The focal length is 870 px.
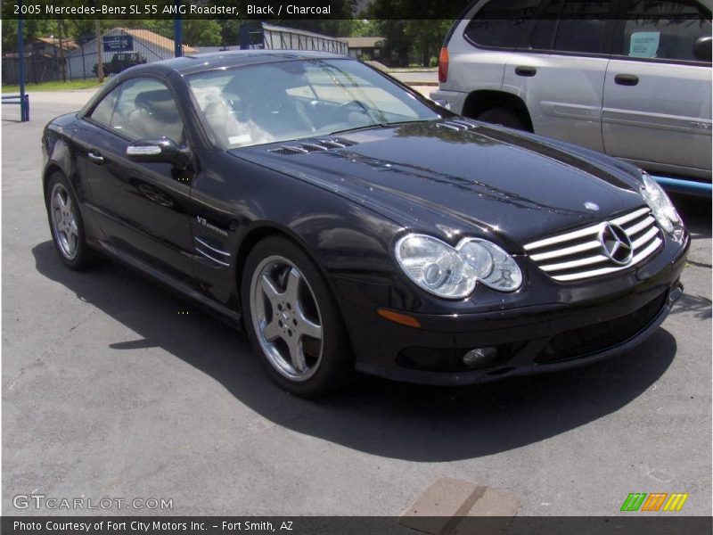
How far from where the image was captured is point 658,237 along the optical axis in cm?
399

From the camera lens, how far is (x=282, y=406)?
12.9ft

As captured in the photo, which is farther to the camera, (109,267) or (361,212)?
(109,267)

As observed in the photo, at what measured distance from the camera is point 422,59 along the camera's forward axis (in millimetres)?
77062

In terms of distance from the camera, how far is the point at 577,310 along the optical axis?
3.45 m

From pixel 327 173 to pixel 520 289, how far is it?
111 cm

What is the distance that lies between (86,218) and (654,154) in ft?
13.8

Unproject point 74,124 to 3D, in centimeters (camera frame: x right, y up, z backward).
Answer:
(-190, 96, -587)

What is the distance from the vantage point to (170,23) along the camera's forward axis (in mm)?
64750

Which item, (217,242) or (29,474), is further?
(217,242)

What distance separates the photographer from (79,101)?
2425 cm

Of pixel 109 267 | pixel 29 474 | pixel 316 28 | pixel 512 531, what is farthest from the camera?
pixel 316 28

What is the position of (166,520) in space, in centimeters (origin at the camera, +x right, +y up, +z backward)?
(-68, -90, -311)

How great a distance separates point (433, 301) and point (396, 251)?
26 centimetres

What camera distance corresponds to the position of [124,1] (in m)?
54.0

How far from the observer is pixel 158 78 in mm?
5137

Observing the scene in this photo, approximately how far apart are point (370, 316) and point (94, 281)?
306 cm

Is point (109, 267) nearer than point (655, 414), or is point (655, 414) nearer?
point (655, 414)

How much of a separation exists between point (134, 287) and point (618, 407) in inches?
131

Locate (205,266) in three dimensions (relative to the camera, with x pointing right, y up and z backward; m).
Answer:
(-0.76, 0.01, -4.38)

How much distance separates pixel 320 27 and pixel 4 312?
64.6 m

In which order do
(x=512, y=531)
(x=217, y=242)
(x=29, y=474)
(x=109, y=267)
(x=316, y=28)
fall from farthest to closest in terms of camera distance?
(x=316, y=28), (x=109, y=267), (x=217, y=242), (x=29, y=474), (x=512, y=531)

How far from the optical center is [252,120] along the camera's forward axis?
4.68m
